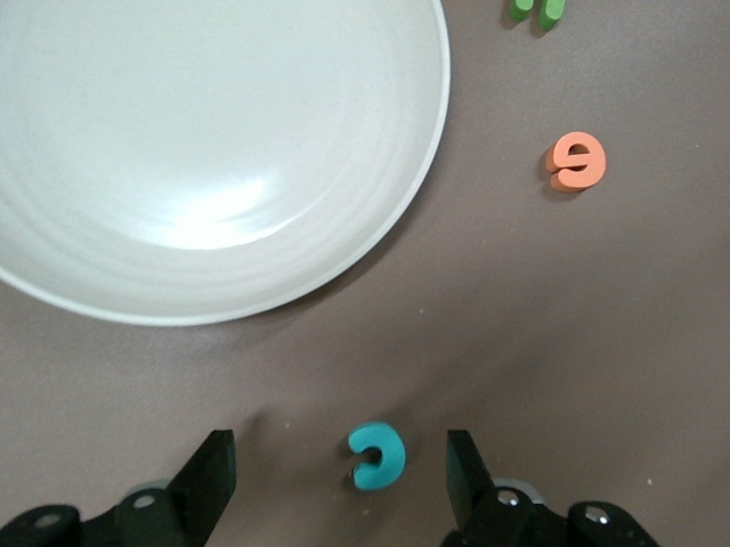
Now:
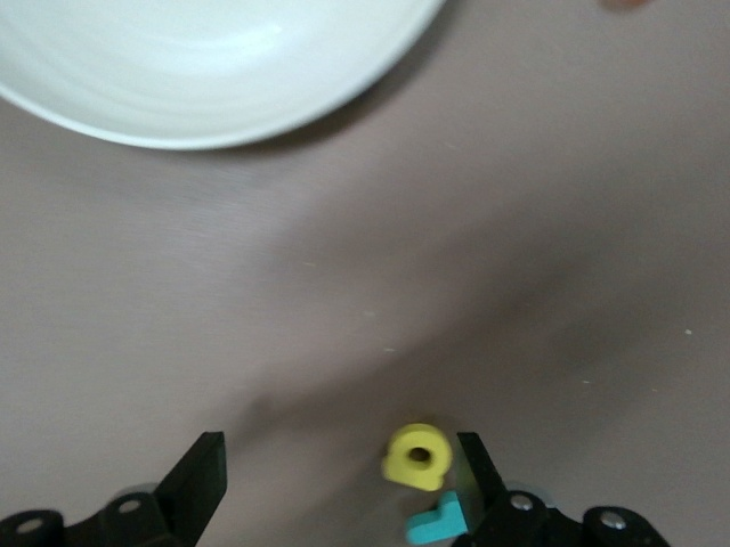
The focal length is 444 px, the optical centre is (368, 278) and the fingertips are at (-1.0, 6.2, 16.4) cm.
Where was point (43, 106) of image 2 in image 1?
[49, 289]
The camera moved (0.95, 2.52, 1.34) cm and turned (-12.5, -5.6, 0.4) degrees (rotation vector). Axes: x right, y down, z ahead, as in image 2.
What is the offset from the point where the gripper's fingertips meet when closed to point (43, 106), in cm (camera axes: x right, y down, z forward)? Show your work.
In image 1: (49, 289)
Lens distortion: small
With the camera's turn undone = (49, 289) rotated by (12.5, 5.6, -0.4) degrees = (106, 195)
Shift in y = 195 - 106 = 89 px
Pixels from centre = 195 - 278 = -83 px
Depth = (focal length * move down - pixels from centre * move ahead) / shift = (444 * 2.52 - (-83) * 1.34) / 89 = (1118.88 - (-111.22)) / 89 = 1230.1 / 89 = 13.8 cm
Right of the camera = (x - centre x) * depth / focal length = (43 - 368) * 13.8 / 444 = -10.1 cm
Down from the camera = (y - centre y) * depth / focal length = (106 - 278) * 13.8 / 444 = -5.3 cm
Offset = (right, down, depth) - fingertips = (-10.1, -5.3, 13.8) - (-1.0, 6.2, 16.4) = (-9.1, -11.5, -2.6) cm
Would the fingertips close on that exact spot? no
